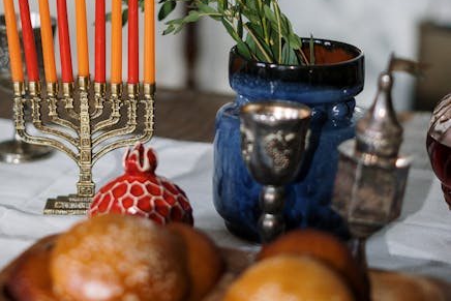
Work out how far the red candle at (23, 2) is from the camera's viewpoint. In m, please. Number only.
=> 0.866
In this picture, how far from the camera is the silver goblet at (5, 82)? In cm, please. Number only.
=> 100.5
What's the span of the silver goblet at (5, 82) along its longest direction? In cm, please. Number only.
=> 11.4
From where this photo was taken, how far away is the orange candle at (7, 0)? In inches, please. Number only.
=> 33.7
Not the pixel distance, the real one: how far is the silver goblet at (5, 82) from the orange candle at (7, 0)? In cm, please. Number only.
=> 16.0
